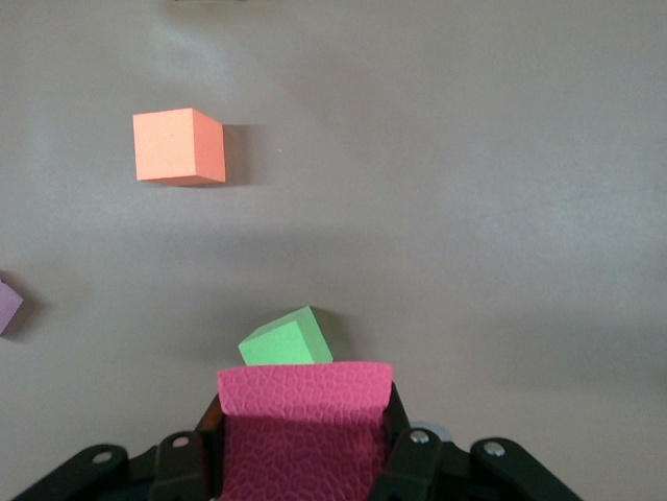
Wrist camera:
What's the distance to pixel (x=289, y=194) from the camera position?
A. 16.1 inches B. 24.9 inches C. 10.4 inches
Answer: A
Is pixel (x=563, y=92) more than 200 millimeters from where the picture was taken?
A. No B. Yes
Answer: B
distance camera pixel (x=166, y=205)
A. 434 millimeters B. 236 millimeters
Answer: A
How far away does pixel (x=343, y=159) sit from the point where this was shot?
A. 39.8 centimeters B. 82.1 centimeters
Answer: A
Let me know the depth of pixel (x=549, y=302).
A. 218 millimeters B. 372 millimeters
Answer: B
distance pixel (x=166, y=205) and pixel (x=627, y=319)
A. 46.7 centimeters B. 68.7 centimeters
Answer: A
